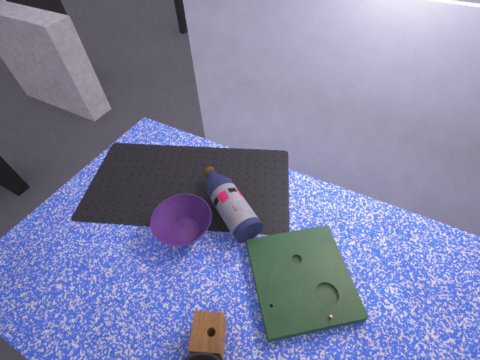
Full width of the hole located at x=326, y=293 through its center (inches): 1.7
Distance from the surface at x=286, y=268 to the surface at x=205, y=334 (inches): 8.0
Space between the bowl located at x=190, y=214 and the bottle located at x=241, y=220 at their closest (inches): 0.8
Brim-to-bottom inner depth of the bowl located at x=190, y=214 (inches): 2.0
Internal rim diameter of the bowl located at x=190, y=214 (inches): 5.2
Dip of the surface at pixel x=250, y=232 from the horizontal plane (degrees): 90
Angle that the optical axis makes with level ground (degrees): 50
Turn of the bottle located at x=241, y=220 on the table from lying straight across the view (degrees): 61
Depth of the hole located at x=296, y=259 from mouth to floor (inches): 0.3
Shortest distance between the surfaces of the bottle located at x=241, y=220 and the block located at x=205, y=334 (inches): 6.2
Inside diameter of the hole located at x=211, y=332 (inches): 0.6
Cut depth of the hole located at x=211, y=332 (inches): 0.8
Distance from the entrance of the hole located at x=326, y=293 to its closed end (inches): 0.3
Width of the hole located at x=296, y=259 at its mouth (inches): 0.8
